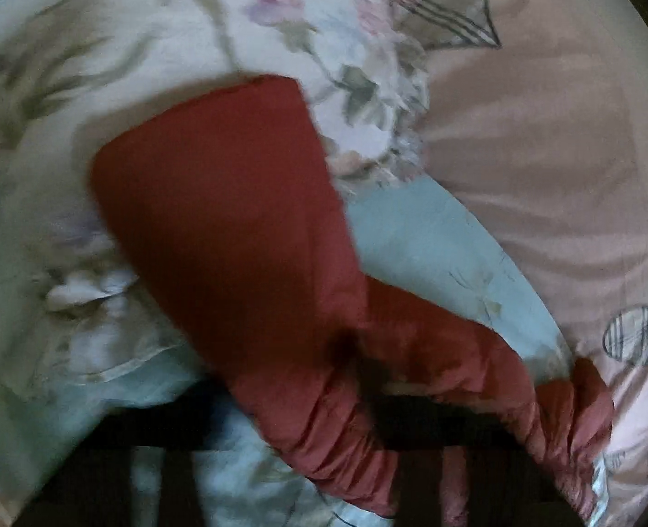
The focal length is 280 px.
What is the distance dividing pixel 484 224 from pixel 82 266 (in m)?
0.40

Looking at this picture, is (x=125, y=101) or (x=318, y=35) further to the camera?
(x=318, y=35)

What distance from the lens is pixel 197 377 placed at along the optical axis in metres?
0.13

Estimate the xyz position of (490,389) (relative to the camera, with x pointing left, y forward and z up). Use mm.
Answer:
(-129, 172, -94)

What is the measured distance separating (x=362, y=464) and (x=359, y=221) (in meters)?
0.19

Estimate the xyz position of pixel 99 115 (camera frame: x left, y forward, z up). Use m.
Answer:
(0.087, 0.074, 0.059)

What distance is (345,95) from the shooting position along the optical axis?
0.601ft

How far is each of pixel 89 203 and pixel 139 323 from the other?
66 millimetres

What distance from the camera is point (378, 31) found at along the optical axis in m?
0.18

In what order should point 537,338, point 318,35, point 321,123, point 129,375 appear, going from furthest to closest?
point 537,338 → point 321,123 → point 318,35 → point 129,375

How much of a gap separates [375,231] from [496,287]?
173 mm

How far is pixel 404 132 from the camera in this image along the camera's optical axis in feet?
1.04

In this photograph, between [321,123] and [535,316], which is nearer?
[321,123]

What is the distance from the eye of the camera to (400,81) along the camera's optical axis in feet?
0.83

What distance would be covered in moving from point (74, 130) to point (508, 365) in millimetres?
308

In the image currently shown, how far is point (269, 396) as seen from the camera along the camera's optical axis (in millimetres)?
119

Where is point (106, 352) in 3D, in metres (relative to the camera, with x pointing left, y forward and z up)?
(0.110, 0.107, -0.046)

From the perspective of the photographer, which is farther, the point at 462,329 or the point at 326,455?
the point at 462,329

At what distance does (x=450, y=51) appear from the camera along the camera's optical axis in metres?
0.24

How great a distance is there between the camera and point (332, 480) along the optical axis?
12.4cm

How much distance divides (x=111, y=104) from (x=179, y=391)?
139 millimetres

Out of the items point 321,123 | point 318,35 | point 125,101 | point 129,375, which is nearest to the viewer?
point 125,101

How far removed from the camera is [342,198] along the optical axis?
24.6cm
